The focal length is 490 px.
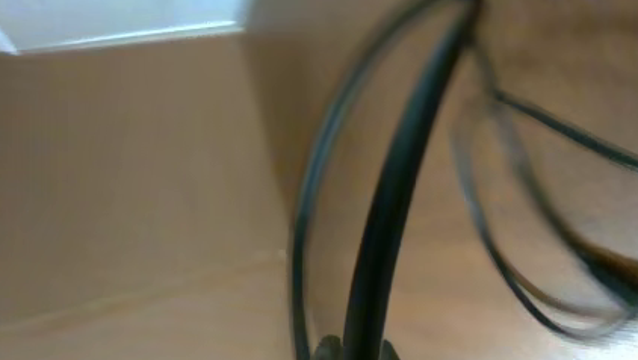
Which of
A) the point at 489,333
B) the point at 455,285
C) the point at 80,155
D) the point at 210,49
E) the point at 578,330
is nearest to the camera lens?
the point at 578,330

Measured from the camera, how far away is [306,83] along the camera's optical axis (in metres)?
0.647

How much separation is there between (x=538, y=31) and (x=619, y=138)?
7.6cm

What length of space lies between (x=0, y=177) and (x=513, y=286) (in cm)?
75.9

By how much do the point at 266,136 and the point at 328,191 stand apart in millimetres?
282

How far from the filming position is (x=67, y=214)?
792 mm

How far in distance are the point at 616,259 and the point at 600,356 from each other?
6.3 cm

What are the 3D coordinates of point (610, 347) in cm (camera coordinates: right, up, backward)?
(16.2, -9.3, -25.8)

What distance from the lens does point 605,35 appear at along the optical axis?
0.225 metres

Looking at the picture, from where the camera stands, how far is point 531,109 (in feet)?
0.920

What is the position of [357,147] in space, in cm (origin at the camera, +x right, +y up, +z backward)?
(4.3, 3.5, -53.5)

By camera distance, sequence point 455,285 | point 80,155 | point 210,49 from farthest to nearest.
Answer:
point 210,49 > point 80,155 > point 455,285

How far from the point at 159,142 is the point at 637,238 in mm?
752

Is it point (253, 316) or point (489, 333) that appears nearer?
point (489, 333)

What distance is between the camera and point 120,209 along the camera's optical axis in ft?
2.672

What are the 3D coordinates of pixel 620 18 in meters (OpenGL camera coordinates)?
(0.140, 0.075, -0.215)

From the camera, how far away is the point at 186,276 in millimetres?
826

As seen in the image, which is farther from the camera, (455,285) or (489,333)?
(455,285)

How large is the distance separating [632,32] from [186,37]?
79.3 cm

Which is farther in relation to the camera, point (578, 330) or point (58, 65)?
point (58, 65)

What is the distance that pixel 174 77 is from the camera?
87.0 cm

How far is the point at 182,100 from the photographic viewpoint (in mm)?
867

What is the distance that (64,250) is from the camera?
78.3cm
